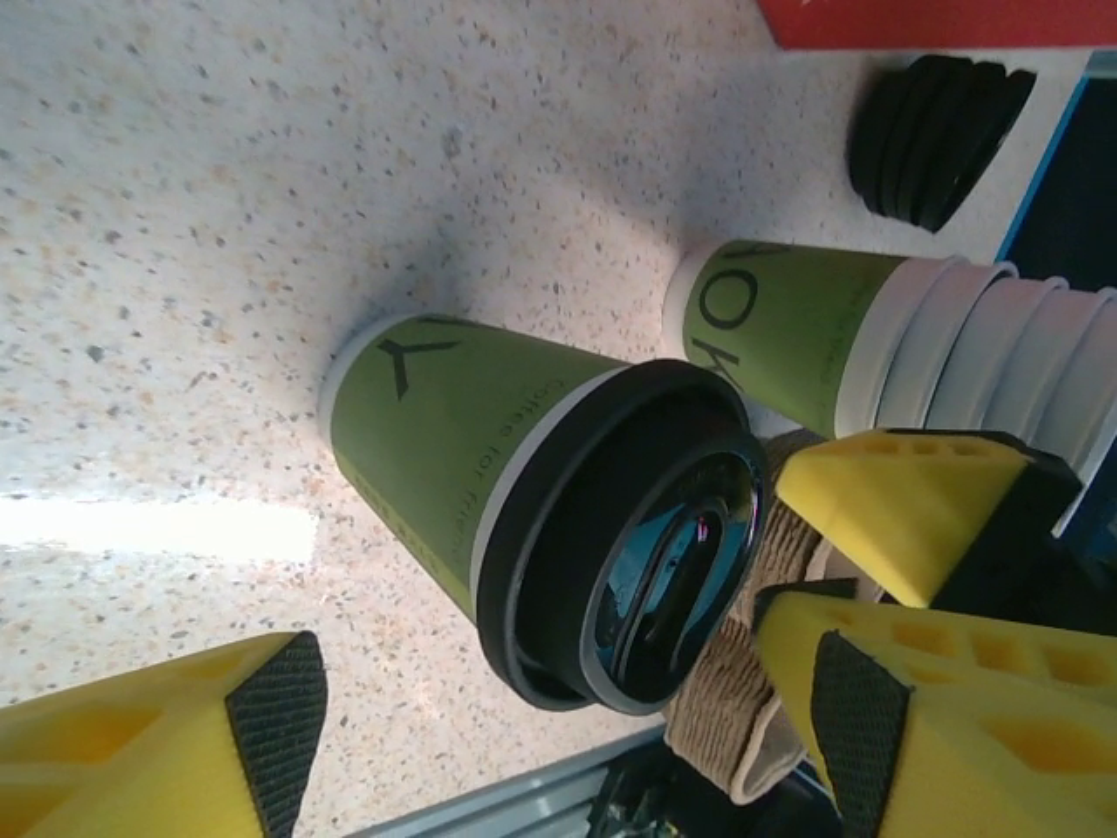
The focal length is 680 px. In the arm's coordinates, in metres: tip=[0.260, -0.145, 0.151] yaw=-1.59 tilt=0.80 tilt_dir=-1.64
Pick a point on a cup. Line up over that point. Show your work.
Cup: at (463, 461)
Where the gripper would land: (192, 366)
Offset right in the image: about 0.028 m
Offset up in the image: about -0.007 m
Image right, in the arm's axes = (cos(yaw), sin(yaw)) = (cos(-1.59), sin(-1.59)) = (-0.019, -1.000)
Image up, in the arm's axes = (-sin(yaw), cos(yaw)) = (1.000, -0.019)
Move = offset right * image right + offset up * image up = 0.028 * (-0.019, -1.000) + (-0.007) * (1.000, -0.019) = (-0.008, -0.028) m
New position = tip + move = (0.260, -0.145) + (-0.008, -0.028) = (0.252, -0.173) m
Distance to move = sqrt((-0.008)^2 + (-0.028)^2) = 0.029 m
Lined up already (within 0.02 m)? 0.029 >= 0.02, so no
